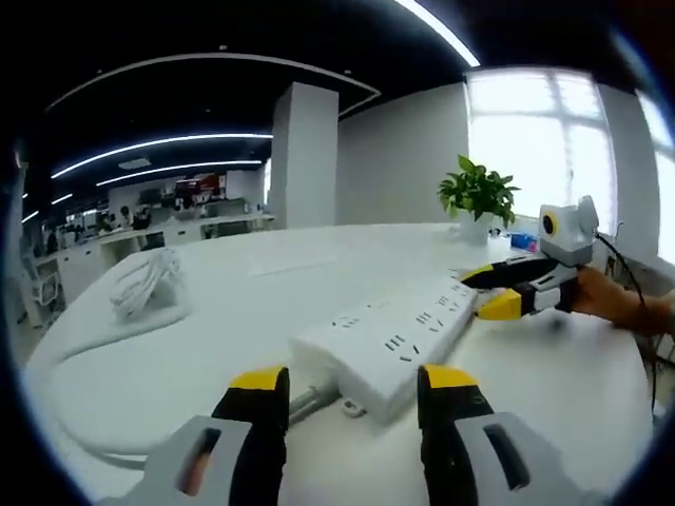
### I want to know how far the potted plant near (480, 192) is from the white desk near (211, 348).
38.0 inches

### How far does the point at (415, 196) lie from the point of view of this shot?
106.7 inches

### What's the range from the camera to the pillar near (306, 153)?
101.3 inches

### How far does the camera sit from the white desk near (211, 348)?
6.6 inches

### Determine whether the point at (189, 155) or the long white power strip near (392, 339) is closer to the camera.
the long white power strip near (392, 339)

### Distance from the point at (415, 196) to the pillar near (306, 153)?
59.2 inches

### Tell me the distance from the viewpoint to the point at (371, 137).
122.3 inches

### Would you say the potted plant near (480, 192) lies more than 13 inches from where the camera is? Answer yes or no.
yes

